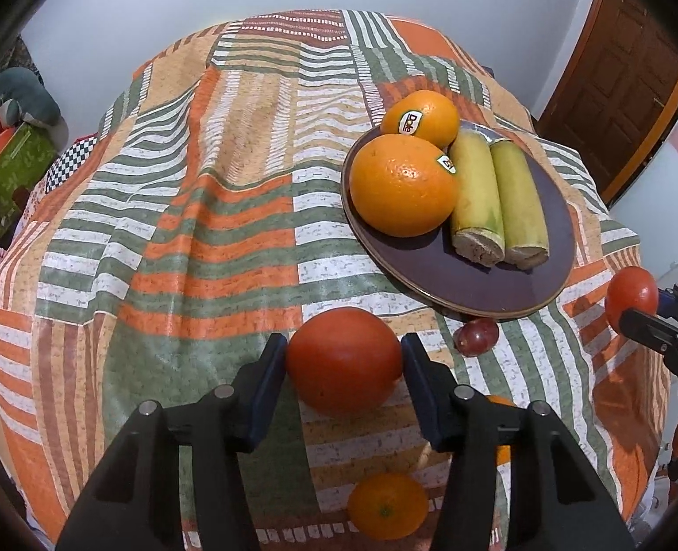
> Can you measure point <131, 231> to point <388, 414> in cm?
19.3
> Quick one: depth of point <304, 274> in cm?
15.1
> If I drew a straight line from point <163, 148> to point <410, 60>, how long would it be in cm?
34.7
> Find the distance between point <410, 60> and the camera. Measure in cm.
29.5
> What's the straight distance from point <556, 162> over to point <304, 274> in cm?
32.6
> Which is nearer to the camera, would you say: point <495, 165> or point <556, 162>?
point <495, 165>
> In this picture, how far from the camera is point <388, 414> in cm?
11.8
